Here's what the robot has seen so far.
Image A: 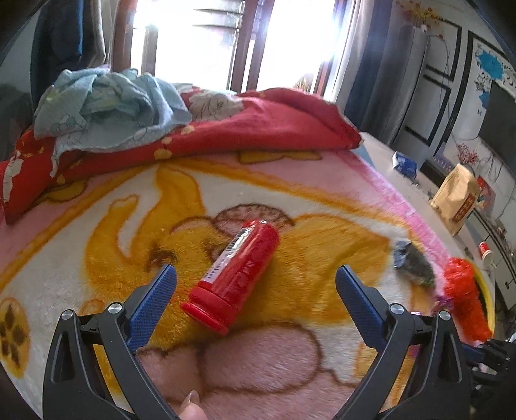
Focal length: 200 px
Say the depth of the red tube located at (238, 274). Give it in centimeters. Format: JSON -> {"answer_cm": 12.5}
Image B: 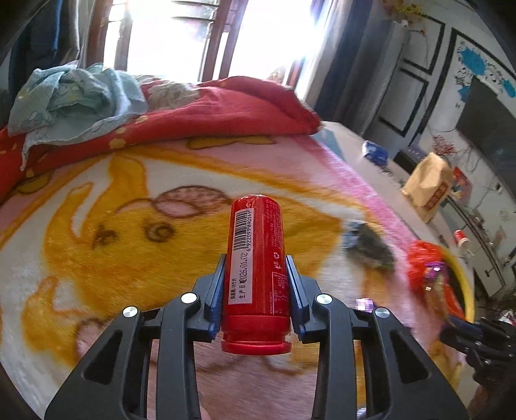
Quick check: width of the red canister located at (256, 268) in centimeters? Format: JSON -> {"answer_cm": 3.3}
